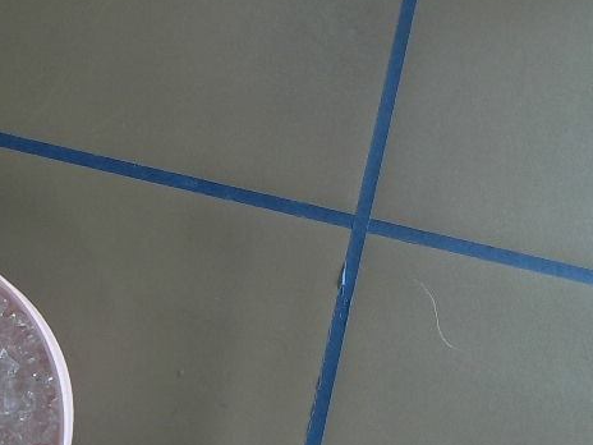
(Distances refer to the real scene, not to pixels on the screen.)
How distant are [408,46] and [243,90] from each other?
0.12 m

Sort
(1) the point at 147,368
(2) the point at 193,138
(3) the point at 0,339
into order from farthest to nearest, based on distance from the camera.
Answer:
(2) the point at 193,138
(1) the point at 147,368
(3) the point at 0,339

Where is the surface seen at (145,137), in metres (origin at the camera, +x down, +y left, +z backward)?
(-0.059, 0.106, -0.407)

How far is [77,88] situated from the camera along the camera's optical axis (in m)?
0.41

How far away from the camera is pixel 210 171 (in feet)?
1.33

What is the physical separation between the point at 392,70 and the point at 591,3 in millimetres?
155

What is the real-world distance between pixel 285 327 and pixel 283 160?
0.12 metres

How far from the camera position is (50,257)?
1.279 feet

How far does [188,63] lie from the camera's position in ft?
1.37

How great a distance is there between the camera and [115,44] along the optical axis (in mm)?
415

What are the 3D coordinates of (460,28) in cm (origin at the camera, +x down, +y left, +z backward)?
(-13.9, -11.7, -43.4)

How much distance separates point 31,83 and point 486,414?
384mm

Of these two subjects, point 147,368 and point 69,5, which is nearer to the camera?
point 147,368

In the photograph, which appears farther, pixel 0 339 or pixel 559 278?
pixel 559 278

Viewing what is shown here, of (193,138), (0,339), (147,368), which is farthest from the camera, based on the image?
(193,138)

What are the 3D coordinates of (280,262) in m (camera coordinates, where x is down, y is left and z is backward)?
(0.027, 0.011, -0.400)

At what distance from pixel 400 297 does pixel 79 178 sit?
0.23 metres

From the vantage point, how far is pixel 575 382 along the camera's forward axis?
402 mm

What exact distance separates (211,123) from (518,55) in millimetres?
224

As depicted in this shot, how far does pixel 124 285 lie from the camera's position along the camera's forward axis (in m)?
0.39

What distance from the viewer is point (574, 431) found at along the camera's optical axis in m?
0.40

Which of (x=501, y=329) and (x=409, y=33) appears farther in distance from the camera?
(x=409, y=33)

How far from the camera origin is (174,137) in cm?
40.8
